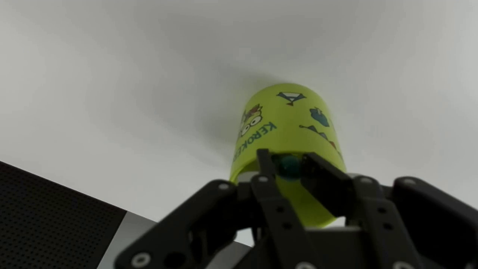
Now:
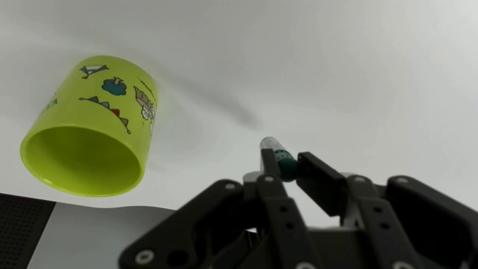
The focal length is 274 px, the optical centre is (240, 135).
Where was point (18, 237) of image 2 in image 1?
[92, 240]
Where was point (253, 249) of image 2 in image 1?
on the gripper
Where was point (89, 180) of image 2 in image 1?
hidden
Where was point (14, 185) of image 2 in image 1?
[124, 193]
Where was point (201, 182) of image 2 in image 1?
hidden
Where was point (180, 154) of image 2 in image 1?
hidden
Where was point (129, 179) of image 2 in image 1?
hidden
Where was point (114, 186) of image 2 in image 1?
hidden
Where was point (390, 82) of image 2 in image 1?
out of view
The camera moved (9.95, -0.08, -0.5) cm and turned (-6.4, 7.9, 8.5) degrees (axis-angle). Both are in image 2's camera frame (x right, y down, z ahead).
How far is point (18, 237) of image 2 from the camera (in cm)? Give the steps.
Match in image 1: (92, 240)
Lens distortion: small
Without the rotation = (92, 240) rotated by (6.4, -7.9, -8.5) degrees = (63, 238)
Disparity in x = 63 - 18 = 45 px
Pixels from centre = 63 - 240 = -177 px
Depth = (focal length * move right - pixels from centre * move ahead) / disparity = (274 * 9.95 - (-177) * (-0.5)) / 45 = (2726.3 - 88.5) / 45 = 2637.8 / 45 = 58.6 cm
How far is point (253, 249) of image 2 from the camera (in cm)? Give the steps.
Match in image 1: it moves with the camera, so can't triangulate
Depth ~ 8.9 cm
